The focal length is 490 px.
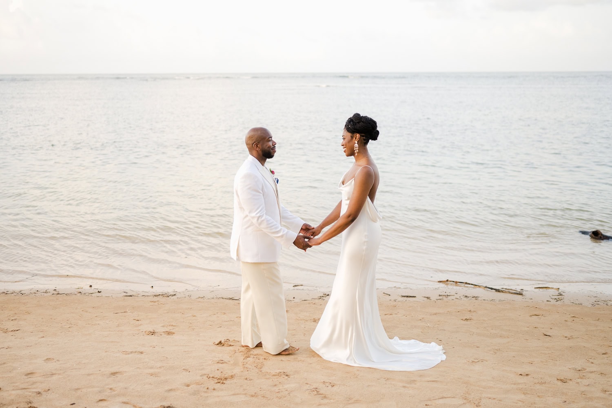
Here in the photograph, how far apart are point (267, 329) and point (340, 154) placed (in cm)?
1854

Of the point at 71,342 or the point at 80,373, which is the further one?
the point at 71,342

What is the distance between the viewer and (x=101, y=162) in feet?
64.4

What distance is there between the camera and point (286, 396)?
3805 millimetres

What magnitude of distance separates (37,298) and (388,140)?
22.4 m

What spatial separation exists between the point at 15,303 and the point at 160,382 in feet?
12.2

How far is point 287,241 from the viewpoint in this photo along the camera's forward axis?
4531mm

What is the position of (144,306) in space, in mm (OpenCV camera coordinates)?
(-2147, 1365, 6480)

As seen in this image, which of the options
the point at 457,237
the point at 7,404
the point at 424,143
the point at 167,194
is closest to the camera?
the point at 7,404

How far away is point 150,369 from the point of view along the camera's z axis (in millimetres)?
4199

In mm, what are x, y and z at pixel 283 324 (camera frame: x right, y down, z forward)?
(-214, 1165, 4691)

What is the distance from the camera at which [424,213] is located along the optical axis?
12422 millimetres

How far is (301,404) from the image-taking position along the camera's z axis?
12.1ft

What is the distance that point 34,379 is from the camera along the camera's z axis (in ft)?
12.7

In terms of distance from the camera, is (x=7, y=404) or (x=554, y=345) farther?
(x=554, y=345)

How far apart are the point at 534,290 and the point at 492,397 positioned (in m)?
4.25

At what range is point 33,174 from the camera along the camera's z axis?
1650cm

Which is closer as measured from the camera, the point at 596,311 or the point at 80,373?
the point at 80,373

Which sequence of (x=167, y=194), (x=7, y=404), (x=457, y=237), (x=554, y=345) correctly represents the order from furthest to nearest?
(x=167, y=194)
(x=457, y=237)
(x=554, y=345)
(x=7, y=404)

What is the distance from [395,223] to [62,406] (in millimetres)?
9006

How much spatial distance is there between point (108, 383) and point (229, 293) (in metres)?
3.45

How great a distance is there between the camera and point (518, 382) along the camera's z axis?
4.16m

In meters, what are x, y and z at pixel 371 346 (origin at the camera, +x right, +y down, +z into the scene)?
(0.62, 1.36, 4.64)
